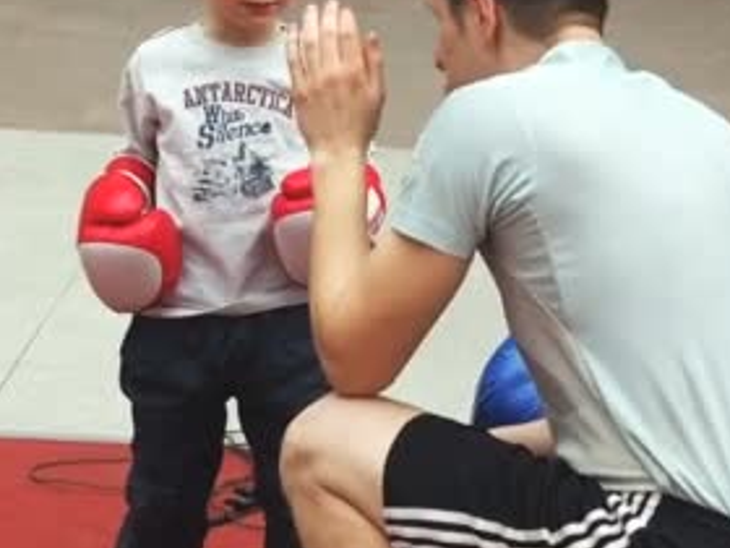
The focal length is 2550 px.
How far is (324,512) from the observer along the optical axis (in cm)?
325

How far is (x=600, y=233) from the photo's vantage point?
3054 mm

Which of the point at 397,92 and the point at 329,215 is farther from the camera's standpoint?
the point at 397,92

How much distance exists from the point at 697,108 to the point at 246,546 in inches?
62.1

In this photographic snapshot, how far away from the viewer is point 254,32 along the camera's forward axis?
382 centimetres

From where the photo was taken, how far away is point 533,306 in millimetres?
3148

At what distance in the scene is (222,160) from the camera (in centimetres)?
379

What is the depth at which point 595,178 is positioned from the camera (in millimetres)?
3049

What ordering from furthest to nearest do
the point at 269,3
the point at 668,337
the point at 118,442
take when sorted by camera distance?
the point at 118,442
the point at 269,3
the point at 668,337

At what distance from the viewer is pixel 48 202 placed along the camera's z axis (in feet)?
22.1

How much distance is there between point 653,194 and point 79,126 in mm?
4738

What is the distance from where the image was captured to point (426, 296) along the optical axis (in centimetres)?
314

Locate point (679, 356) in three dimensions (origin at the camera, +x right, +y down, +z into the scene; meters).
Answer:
(0.37, 0.10, 3.04)

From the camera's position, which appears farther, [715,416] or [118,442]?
[118,442]

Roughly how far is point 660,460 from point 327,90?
0.65 metres

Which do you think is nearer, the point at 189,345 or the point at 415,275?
the point at 415,275

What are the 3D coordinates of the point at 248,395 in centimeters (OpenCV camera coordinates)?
(-18, 18, 384)

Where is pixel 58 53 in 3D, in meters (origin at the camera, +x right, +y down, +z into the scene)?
(-1.04, -0.75, 8.65)

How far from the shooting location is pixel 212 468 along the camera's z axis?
392cm

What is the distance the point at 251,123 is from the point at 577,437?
865 mm

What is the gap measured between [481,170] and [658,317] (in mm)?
275

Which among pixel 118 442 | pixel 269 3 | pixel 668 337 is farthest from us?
pixel 118 442

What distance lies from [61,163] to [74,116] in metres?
0.61
